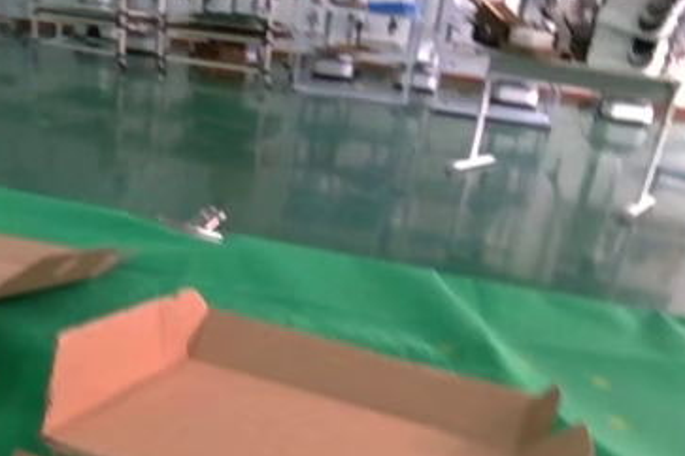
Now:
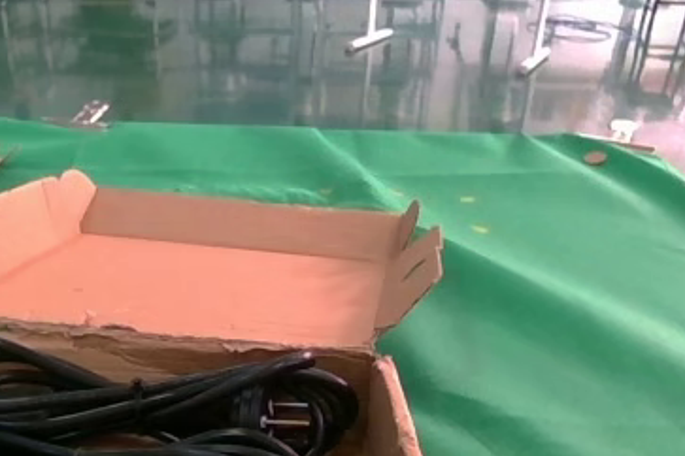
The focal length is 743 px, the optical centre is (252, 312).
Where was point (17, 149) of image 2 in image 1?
[133, 252]
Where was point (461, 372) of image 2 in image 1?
out of view
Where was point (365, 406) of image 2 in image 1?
out of view
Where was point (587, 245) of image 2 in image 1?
out of view
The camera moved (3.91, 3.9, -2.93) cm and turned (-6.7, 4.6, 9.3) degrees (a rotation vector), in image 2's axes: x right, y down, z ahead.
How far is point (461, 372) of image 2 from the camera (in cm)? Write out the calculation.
In image 1: out of view, so can't triangulate
Depth ≈ 39.1 cm
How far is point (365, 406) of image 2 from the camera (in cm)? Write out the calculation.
In image 1: out of view, so can't triangulate
Depth ≈ 33.3 cm
